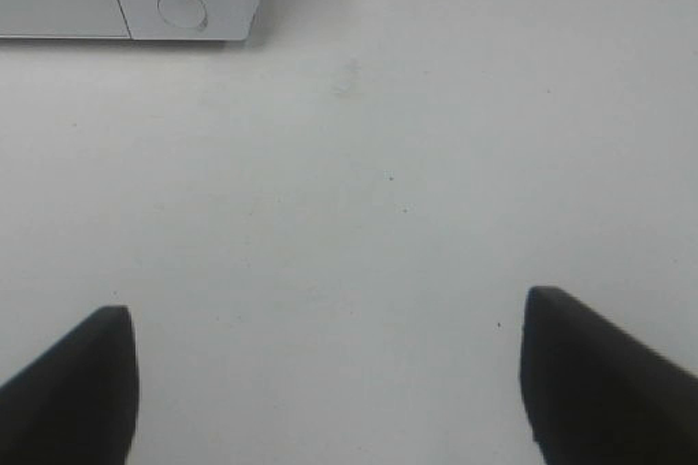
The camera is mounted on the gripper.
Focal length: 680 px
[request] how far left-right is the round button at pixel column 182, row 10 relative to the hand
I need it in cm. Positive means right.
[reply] -9
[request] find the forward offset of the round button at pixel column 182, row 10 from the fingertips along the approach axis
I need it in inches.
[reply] 17
